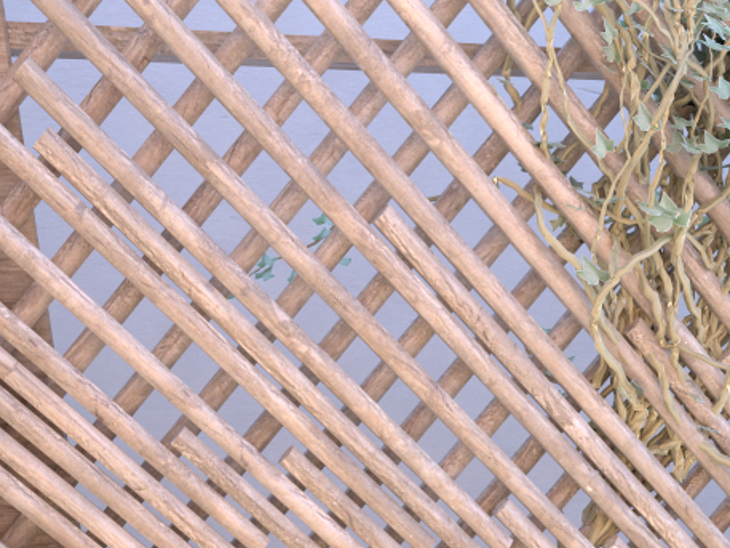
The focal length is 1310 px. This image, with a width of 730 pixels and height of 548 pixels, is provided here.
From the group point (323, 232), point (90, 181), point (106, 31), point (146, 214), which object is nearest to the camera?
point (90, 181)

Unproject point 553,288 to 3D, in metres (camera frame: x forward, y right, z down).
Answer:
(2.00, 0.26, 0.01)

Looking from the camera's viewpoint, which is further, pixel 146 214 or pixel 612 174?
pixel 146 214

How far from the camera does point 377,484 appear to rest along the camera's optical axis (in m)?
1.93

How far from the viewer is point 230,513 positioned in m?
1.88

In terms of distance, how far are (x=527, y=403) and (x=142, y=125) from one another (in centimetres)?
161

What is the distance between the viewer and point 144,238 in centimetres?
186

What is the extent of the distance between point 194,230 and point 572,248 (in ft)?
1.77

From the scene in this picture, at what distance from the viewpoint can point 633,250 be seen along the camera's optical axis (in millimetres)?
2081

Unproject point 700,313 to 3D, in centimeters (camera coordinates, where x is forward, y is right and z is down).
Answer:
(205, 48, 4)

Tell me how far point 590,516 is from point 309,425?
0.47m

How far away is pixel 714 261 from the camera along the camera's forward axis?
6.97ft

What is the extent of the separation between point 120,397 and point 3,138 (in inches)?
12.5

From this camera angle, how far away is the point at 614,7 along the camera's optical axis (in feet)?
6.81

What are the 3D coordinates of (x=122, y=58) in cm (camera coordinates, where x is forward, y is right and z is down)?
(187, -28, -22)

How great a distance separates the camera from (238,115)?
6.24 feet

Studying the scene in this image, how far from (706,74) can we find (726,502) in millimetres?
599

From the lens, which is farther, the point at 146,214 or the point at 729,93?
the point at 146,214

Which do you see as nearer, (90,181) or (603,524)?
(90,181)

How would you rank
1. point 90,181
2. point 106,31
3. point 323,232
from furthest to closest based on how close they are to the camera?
1. point 323,232
2. point 106,31
3. point 90,181

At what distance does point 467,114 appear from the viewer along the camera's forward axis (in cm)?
345

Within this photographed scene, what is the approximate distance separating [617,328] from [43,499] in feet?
2.78

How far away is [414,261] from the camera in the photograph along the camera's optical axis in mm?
1949
